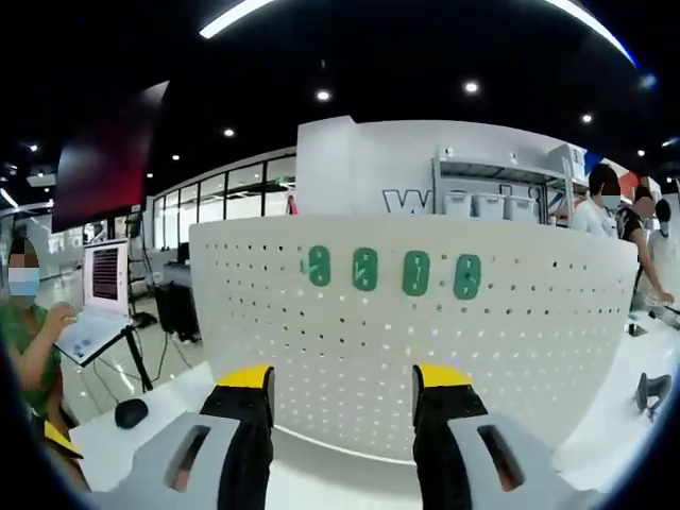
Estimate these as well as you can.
Estimate the true distance between the spot at pixel (x=323, y=359) and the spot at pixel (x=456, y=404).
A. 0.219 meters
B. 0.151 meters
C. 0.319 meters
A
Identify the one closer to the camera: the spot at pixel (x=323, y=359) or the spot at pixel (x=459, y=334).
A. the spot at pixel (x=323, y=359)
B. the spot at pixel (x=459, y=334)
B
Between the spot at pixel (x=456, y=404) and the spot at pixel (x=429, y=328), what's closest to the camera?
A. the spot at pixel (x=429, y=328)
B. the spot at pixel (x=456, y=404)
B
Not the pixel distance, the real one: how far is the spot at pixel (x=429, y=328) from the spot at pixel (x=313, y=72)?
A. 0.702 meters
B. 1.403 meters
C. 2.803 meters
C
Of the spot at pixel (x=313, y=72) and the spot at pixel (x=197, y=362), which is a longer way from the camera?
A. the spot at pixel (x=197, y=362)
B. the spot at pixel (x=313, y=72)
B
Estimate the camera's range to the spot at pixel (x=350, y=148).
A. 2.446 meters
B. 1.456 meters
A
